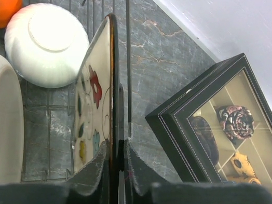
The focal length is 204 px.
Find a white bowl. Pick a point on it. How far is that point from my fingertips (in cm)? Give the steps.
Where the fingertips would meet: pixel (117, 146), depth: about 14.9 cm
White bowl: pixel (49, 42), depth: about 24.5 cm
Forward = object depth - fingertip depth = 24.5 - 14.9 = 9.6 cm
Right of the fingertips: about -8.4 cm
Down from the fingertips: about -11.3 cm
Distance = sqrt(forward^2 + right^2 + down^2) = sqrt(9.6^2 + (-8.4)^2 + (-11.3)^2) = 17.0 cm
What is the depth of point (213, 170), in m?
0.358
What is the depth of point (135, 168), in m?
0.094
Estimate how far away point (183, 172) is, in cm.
39.7
